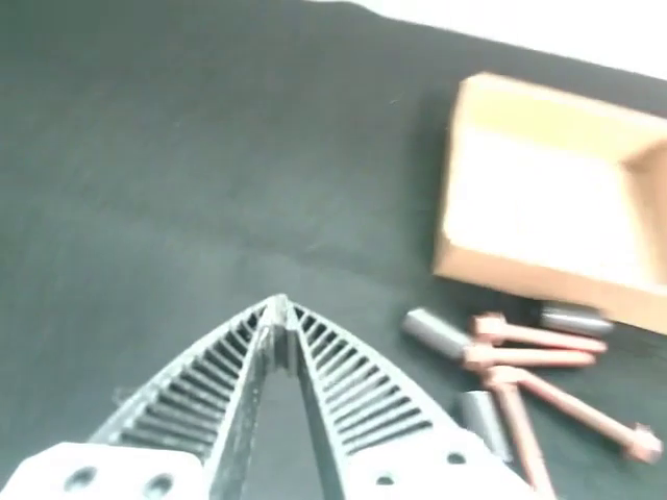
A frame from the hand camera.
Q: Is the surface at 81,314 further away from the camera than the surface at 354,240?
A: No
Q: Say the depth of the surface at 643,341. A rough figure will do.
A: 11 inches
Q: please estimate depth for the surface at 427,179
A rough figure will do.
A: 13 inches
